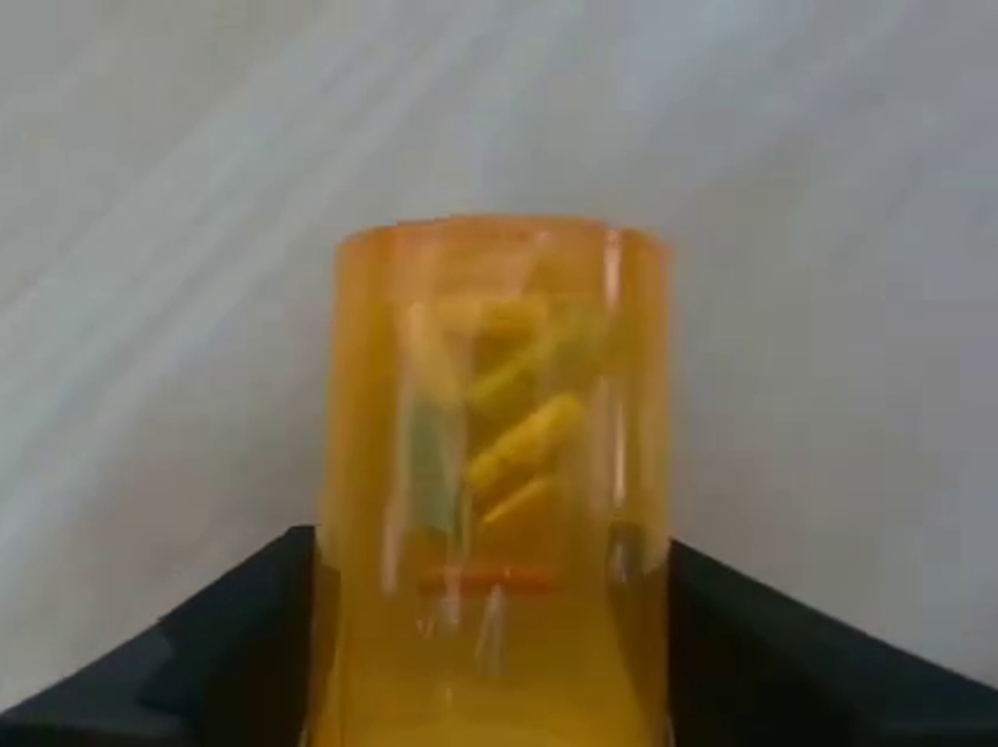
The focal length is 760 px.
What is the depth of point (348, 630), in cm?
8.5
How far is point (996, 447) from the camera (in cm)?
12.1
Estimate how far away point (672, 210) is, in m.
0.12
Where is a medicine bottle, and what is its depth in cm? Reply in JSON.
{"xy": [496, 541], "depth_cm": 8.0}
